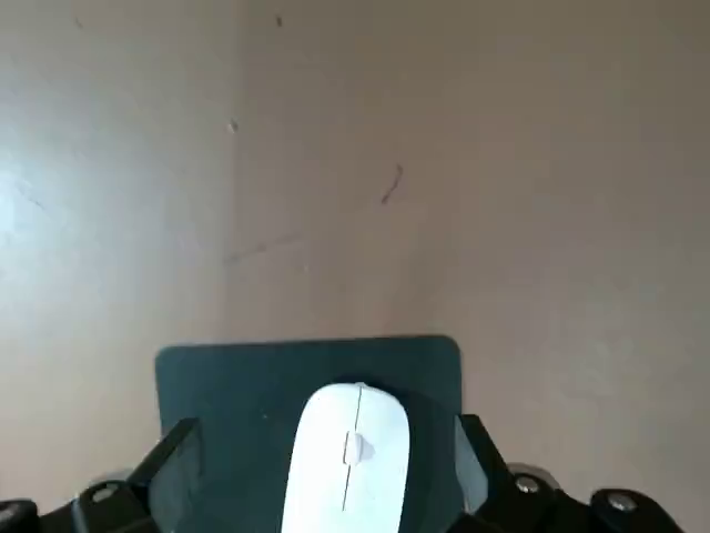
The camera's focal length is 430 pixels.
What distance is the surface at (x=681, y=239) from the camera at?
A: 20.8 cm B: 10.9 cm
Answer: A
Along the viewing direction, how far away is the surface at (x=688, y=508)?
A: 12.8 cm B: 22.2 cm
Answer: B
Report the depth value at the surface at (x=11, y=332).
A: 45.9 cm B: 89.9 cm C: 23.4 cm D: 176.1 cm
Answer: C
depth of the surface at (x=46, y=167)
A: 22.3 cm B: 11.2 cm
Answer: A
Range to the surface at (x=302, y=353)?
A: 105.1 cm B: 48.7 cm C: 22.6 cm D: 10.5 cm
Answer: C
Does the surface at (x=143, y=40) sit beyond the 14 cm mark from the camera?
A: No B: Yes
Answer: B
